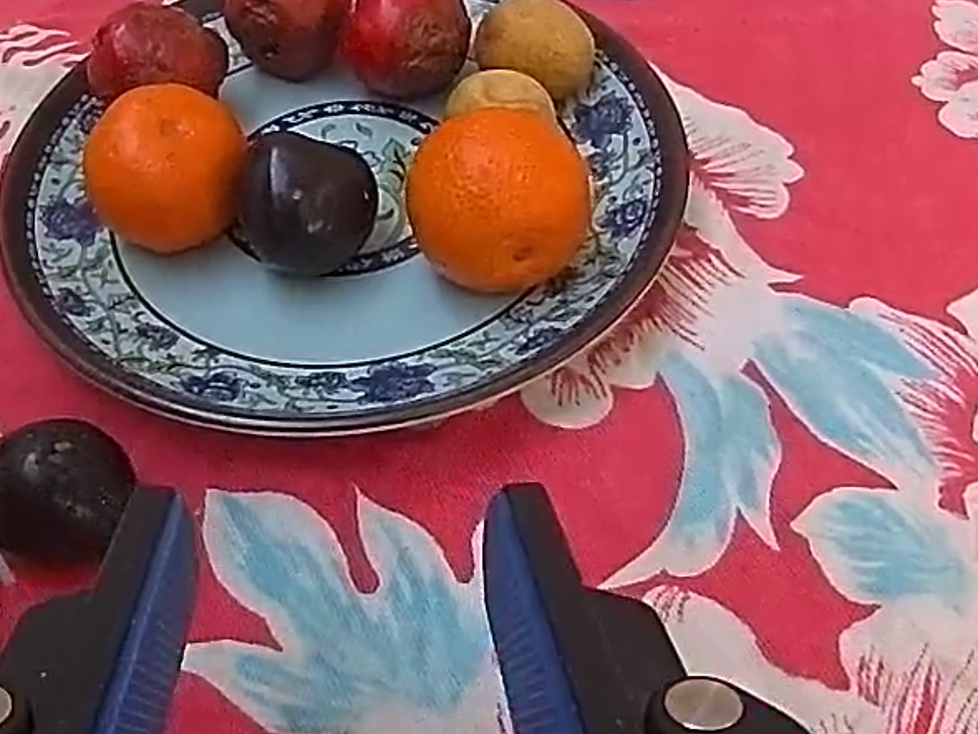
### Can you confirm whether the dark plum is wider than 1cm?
yes

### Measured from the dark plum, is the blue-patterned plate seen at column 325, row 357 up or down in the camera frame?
down

